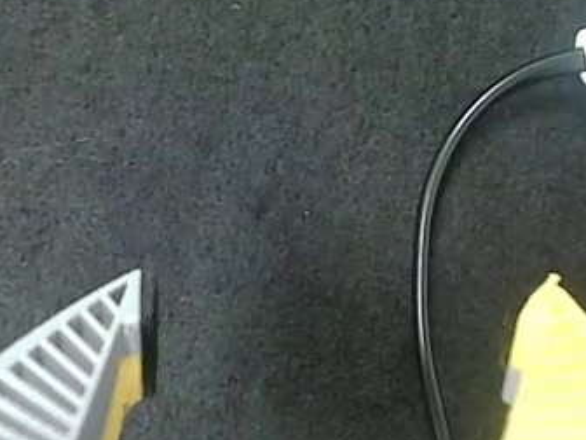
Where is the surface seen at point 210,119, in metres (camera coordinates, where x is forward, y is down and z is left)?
(0.168, -0.021, 0.018)

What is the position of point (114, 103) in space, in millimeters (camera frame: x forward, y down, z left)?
(166, -25, 38)

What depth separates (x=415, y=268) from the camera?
0.172 metres

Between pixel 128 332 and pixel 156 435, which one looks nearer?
pixel 128 332

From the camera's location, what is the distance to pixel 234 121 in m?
0.169

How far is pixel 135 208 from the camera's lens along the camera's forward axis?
0.543ft

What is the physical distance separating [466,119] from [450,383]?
5.5 cm

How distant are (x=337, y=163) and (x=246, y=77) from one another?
0.088 feet

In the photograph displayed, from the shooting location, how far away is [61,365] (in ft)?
0.333

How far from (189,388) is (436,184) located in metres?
0.067

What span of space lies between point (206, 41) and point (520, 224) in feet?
0.252

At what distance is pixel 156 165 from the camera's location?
0.166 m

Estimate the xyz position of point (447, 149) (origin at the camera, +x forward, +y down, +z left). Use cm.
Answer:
(17.3, -1.5, -3.2)

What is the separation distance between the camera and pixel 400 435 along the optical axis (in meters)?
0.169

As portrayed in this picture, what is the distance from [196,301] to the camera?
16.6 centimetres

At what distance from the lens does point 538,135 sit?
17.6 centimetres

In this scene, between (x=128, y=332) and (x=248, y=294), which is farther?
(x=248, y=294)

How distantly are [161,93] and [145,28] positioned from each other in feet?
0.048

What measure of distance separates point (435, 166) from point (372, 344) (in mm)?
40

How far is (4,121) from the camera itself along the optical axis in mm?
163
